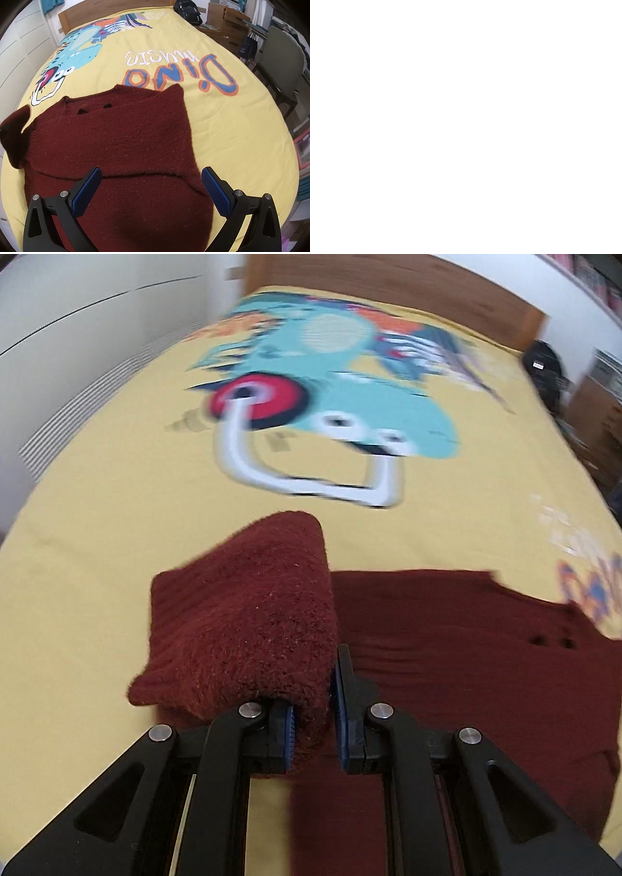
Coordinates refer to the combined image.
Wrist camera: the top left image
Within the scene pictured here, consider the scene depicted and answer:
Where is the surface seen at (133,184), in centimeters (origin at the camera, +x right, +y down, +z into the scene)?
(-3.5, 9.0, 19.0)

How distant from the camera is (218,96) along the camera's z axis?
26.8 cm

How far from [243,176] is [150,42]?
0.63m

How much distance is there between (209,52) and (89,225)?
0.70m

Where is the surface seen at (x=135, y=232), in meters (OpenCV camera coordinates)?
(-0.029, 0.171, 0.148)

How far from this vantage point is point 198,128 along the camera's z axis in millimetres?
235

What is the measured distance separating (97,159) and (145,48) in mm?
462

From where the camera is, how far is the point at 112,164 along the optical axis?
0.20 metres

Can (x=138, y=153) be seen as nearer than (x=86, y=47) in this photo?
Yes

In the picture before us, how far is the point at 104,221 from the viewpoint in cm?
15.6

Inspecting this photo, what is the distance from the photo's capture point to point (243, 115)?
0.24m

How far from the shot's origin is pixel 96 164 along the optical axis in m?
0.20

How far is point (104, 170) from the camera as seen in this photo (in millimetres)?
195

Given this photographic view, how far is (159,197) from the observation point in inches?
6.99

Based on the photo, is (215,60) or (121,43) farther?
(121,43)

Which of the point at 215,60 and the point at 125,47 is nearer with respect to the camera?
the point at 215,60

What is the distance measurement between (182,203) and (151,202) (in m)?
0.05
